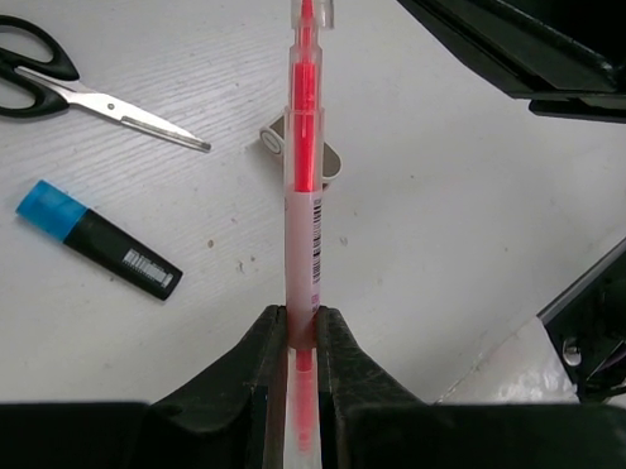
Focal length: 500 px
Input: Can you see whether the point at (531, 15) or the point at (173, 347) is farther from the camera?
(a) the point at (173, 347)
(b) the point at (531, 15)
Output: a
Input: The point at (457, 302) — depth?
(a) 64.1 cm
(b) 44.3 cm
Output: b
Input: Tell me the distance from the viewpoint to the point at (100, 62).
(a) 149.4 cm
(b) 72.0 cm
(c) 34.7 cm
(d) 309.9 cm
Output: c
Input: What's the range from the camera to the point at (256, 25)?
(a) 25.1 cm
(b) 64.9 cm
(c) 40.4 cm
Output: c
Input: Could you estimate how far the point at (291, 38) is from the camera?
(a) 41.6 cm
(b) 11.0 cm
(c) 17.1 cm
(d) 26.7 cm
Output: a
Input: The point at (457, 245) is how far from the camera?
(a) 98.9 cm
(b) 45.4 cm
Output: b
Input: Estimate the true distance between the point at (256, 25) and the point at (457, 302).
(a) 29.0 cm
(b) 63.6 cm
Output: a
Input: Give an estimate of the distance between the point at (291, 38) and the point at (173, 347).
(a) 26.2 cm
(b) 12.6 cm
Output: a
